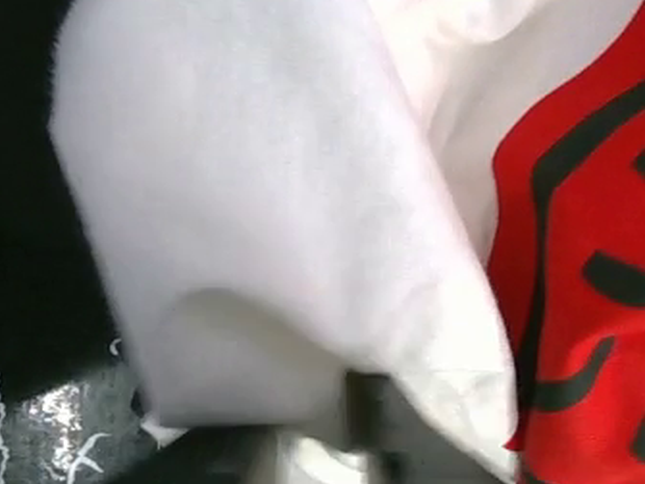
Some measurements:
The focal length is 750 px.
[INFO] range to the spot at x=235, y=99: 0.111 m
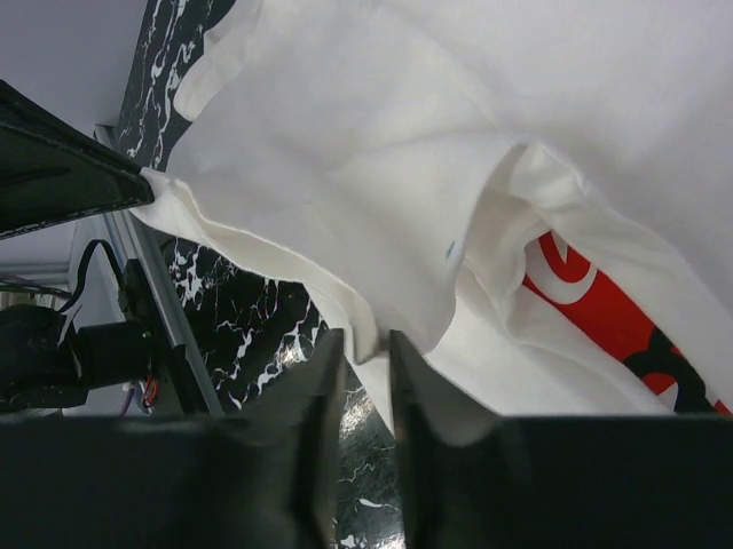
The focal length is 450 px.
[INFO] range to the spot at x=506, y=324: 0.171 m
